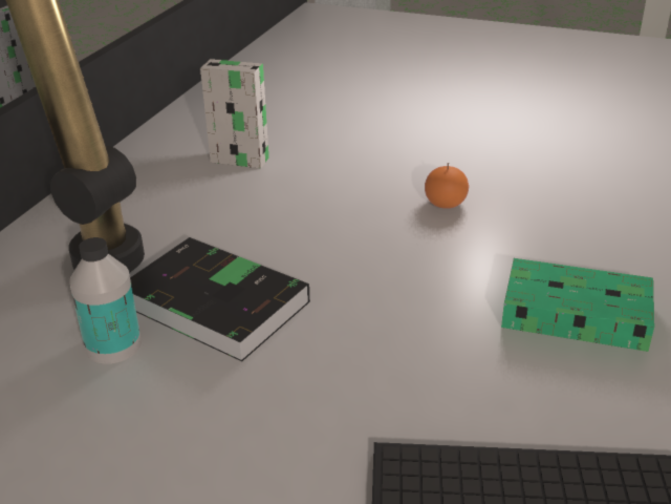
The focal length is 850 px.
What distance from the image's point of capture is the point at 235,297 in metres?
1.047

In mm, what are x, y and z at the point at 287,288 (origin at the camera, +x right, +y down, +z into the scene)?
(-60, 45, 1062)

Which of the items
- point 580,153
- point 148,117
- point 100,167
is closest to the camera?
point 100,167

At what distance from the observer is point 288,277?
42.55 inches

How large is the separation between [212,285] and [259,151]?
36.5cm

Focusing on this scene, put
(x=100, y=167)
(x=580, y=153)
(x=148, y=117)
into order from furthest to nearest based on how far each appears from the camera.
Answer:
(x=148, y=117), (x=580, y=153), (x=100, y=167)

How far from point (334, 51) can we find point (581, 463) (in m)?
1.194

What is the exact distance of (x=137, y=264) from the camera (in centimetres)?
115.1

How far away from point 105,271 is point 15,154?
0.402 meters

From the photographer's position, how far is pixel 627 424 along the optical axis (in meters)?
0.903

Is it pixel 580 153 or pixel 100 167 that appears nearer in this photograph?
pixel 100 167

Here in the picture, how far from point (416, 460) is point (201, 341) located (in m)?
0.315

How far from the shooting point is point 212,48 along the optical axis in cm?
172.1

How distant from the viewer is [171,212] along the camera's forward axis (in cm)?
127.7

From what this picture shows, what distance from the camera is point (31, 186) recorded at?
1286mm

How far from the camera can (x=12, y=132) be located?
1223 mm

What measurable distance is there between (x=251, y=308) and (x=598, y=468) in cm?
42.9

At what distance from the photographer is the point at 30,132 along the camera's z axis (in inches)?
49.63

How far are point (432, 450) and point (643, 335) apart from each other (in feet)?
1.006

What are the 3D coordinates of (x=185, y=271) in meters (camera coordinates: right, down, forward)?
(-0.195, 0.025, 1.096)

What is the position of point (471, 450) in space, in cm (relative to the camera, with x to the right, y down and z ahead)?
(13.5, 19.7, 85.2)

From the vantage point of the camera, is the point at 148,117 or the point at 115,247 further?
the point at 148,117
